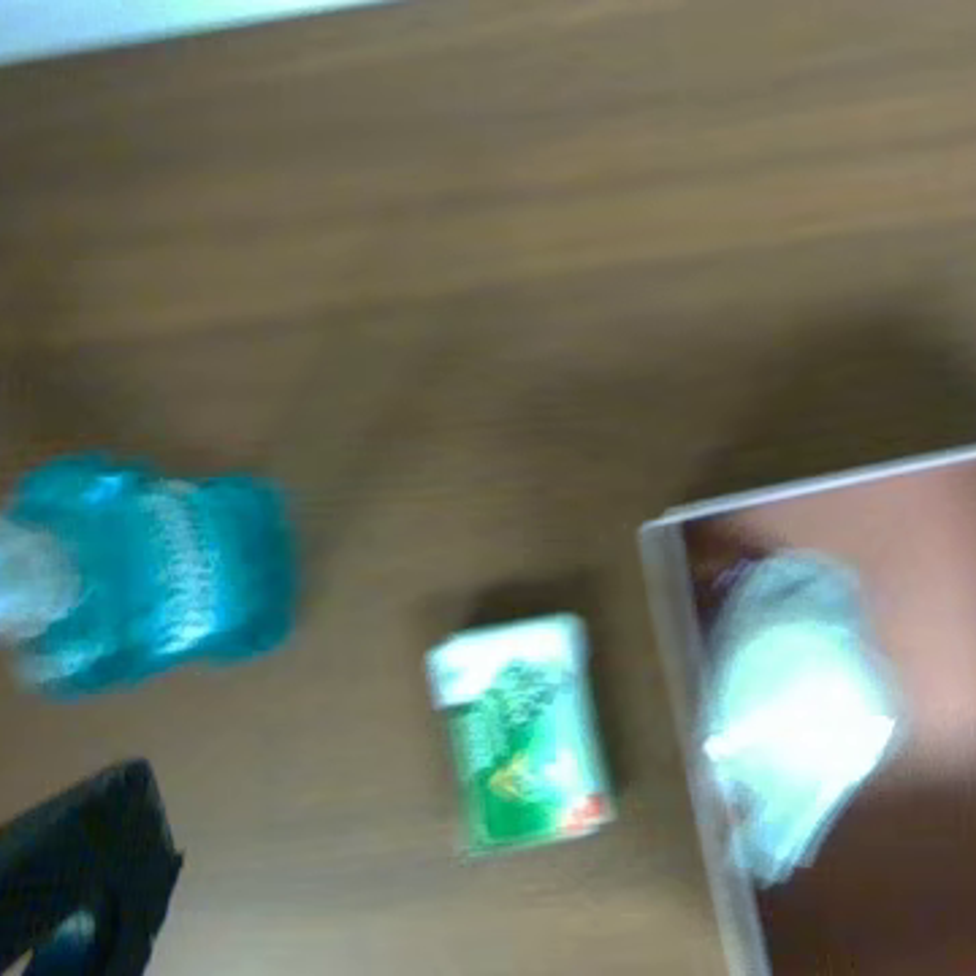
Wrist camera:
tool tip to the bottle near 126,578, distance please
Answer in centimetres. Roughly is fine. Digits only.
25
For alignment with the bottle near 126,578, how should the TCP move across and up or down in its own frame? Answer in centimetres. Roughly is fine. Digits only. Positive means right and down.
[-16, 8]
